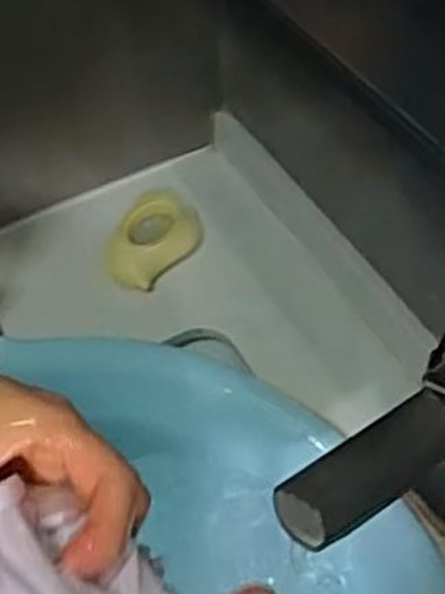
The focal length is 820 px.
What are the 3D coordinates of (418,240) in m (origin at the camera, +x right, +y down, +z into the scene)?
(0.140, -0.041, 0.587)

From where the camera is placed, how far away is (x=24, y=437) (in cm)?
29.9

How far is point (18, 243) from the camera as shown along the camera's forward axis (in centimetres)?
75.0

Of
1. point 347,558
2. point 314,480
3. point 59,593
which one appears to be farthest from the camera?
point 347,558

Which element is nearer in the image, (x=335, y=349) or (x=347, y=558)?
(x=347, y=558)

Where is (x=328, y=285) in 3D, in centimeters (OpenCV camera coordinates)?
(9.1, -1.1, 70.6)

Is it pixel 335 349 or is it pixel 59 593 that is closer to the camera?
pixel 59 593

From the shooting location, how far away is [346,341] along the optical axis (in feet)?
2.249

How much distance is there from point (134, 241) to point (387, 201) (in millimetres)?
220

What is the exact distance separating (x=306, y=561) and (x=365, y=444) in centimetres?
15.4

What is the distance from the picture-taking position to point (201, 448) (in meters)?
0.614

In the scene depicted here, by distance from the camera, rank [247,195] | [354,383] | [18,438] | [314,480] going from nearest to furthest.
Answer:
[18,438], [314,480], [354,383], [247,195]

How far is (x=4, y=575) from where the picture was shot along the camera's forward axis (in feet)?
0.887

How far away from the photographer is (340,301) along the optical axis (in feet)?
2.288

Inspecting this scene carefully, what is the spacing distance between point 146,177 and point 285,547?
0.371 meters

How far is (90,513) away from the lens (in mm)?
292

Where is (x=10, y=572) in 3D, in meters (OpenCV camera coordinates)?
(-0.067, 0.086, 0.271)

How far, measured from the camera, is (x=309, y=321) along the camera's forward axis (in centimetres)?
70.4

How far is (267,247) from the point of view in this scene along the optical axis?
0.733 meters

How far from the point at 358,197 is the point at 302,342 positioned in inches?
5.25

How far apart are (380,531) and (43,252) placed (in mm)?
376

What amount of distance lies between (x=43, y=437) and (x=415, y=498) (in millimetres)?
339
